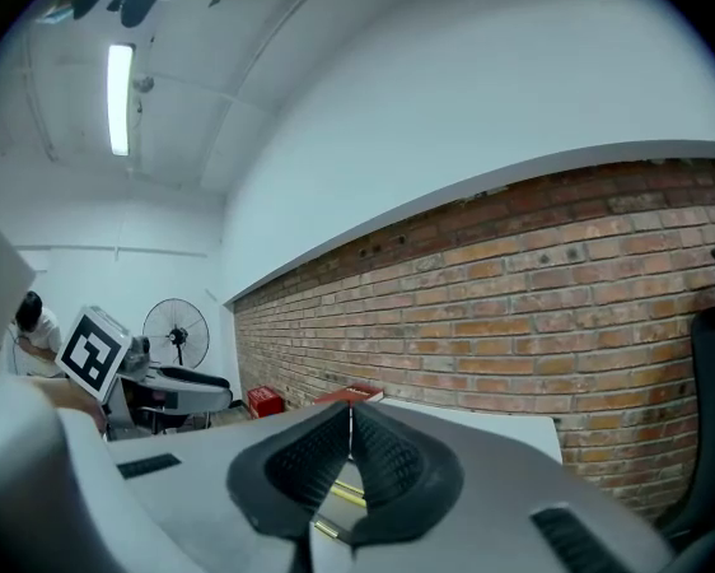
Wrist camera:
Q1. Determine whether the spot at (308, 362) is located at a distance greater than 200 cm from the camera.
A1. nope

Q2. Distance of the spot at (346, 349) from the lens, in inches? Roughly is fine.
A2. 33 in

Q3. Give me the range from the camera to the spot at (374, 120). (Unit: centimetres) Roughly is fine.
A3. 64 cm

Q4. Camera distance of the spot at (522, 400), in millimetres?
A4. 390 mm

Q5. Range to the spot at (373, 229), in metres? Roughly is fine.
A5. 0.72 m

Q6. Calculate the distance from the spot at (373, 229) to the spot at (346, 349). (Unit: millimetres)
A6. 531 mm

